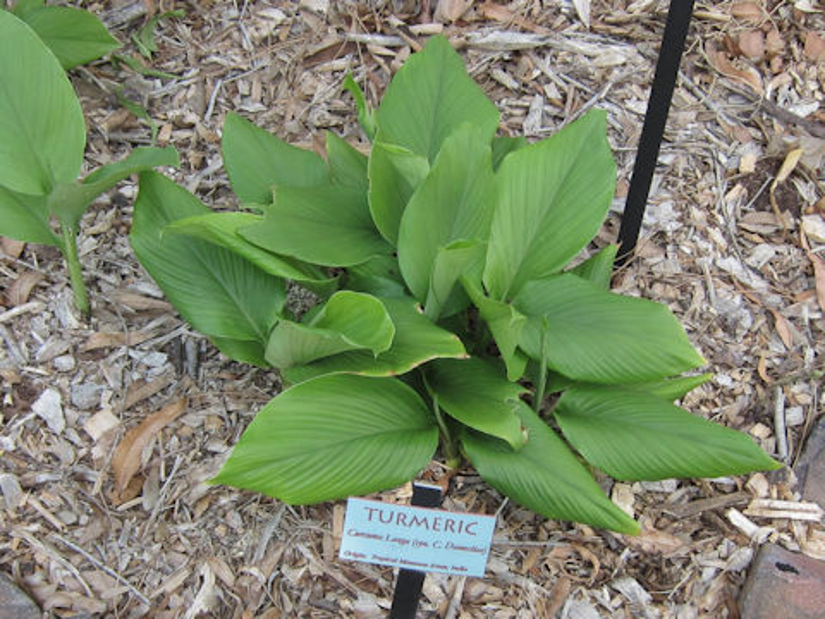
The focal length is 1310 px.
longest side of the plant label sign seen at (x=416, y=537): 9.7 centimetres
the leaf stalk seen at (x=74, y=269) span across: 0.8 centimetres
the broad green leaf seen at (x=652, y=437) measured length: 16.3 centimetres
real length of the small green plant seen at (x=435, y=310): 50.7 centimetres
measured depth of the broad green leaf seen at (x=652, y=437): 91.7 centimetres
